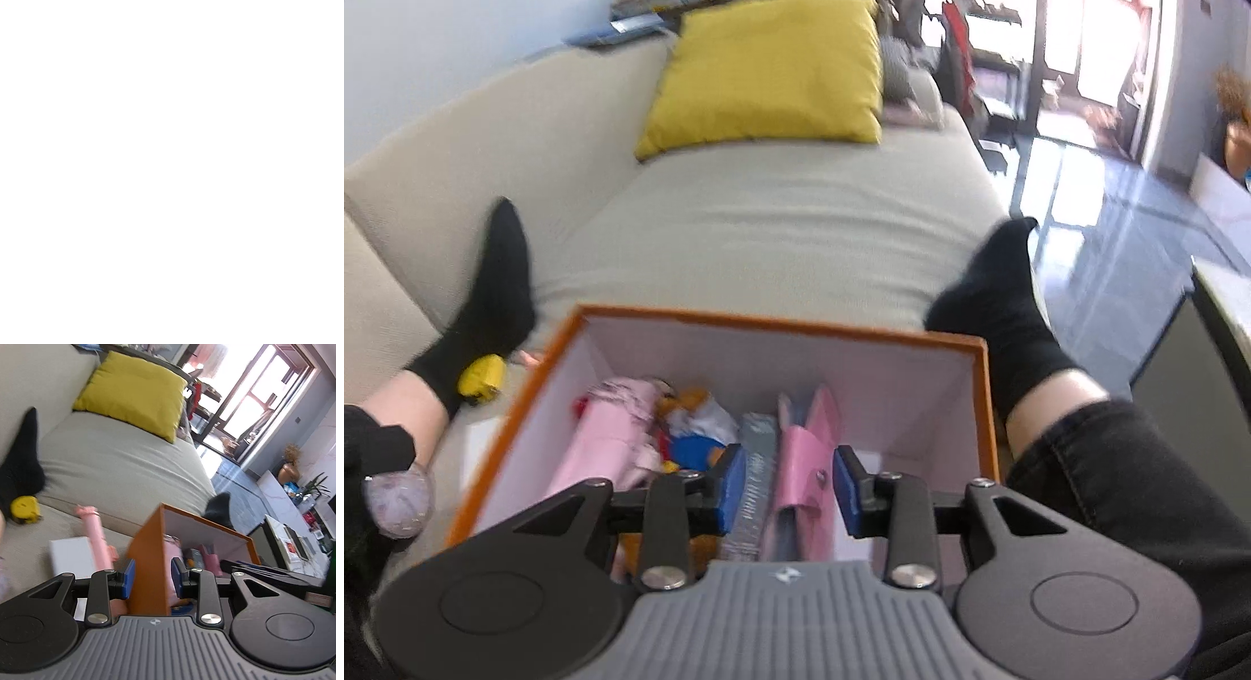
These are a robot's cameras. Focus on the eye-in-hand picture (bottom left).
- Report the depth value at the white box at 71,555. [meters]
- 0.234 meters
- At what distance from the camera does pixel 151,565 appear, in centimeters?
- 23.3 centimeters
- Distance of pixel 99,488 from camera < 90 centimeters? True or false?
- true
